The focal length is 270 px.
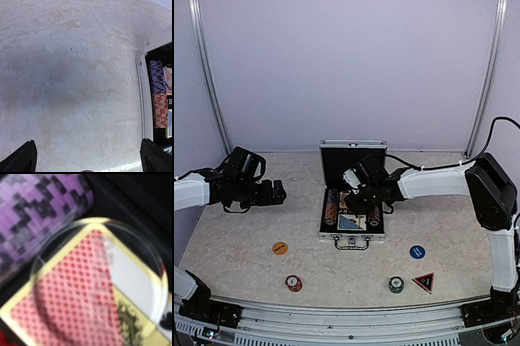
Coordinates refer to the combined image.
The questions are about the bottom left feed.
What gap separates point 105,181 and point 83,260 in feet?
0.12

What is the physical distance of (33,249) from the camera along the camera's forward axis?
11.8 centimetres

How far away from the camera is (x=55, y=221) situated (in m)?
0.12

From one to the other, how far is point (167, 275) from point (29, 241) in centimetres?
6.6

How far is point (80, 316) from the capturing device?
0.12m

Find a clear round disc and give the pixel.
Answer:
[141,271]

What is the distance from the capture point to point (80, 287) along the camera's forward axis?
12.1 centimetres

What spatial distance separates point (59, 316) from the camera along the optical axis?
119 millimetres

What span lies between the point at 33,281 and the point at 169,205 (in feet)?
0.23

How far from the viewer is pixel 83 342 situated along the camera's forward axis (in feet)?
0.39

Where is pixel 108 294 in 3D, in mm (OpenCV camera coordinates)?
(10, 16, 122)

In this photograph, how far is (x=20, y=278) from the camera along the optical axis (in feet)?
0.41

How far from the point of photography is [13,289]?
0.403 ft

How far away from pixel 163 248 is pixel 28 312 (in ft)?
0.22

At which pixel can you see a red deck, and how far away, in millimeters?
(72, 329), 118 millimeters

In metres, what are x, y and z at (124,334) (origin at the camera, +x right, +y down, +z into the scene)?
(0.017, 0.034, 0.119)
